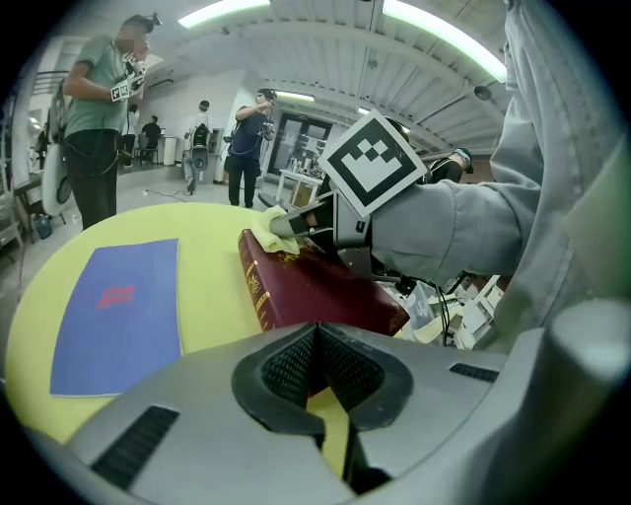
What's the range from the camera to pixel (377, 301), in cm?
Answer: 18.2 cm
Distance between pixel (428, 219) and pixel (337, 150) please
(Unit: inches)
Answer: 3.6 in
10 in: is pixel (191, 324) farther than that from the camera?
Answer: nope
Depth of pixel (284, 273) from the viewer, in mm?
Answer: 170 mm
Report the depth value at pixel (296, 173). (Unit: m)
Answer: 2.276 m
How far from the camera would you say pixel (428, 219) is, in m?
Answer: 0.102 m
